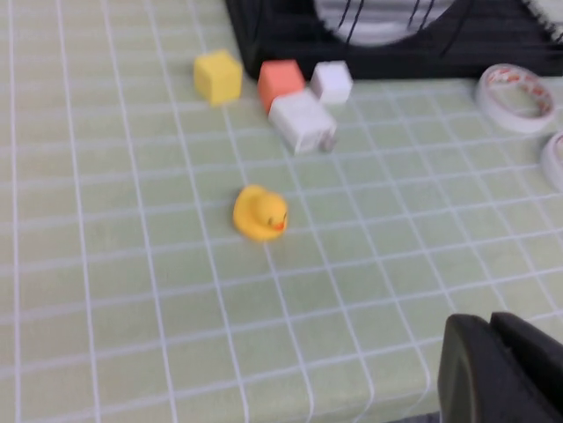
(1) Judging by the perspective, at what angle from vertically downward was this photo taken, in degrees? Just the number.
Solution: 38
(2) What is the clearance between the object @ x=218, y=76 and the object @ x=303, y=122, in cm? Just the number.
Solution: 3.7
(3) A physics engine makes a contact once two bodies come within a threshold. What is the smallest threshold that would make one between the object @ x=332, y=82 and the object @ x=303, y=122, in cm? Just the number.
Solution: 2.2
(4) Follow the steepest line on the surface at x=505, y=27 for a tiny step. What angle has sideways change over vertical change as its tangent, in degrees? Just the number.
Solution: 89
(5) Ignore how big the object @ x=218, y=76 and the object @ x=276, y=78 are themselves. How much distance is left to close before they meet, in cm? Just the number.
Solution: 1.8
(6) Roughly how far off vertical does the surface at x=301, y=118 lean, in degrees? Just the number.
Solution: 87
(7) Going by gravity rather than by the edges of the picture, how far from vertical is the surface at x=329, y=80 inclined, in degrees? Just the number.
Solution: 82
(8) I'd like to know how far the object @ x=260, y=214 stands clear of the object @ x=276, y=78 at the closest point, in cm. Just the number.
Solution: 10.9
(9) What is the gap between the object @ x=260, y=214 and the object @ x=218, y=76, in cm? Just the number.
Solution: 12.0
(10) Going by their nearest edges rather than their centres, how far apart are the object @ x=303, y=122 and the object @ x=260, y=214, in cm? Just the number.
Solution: 7.5
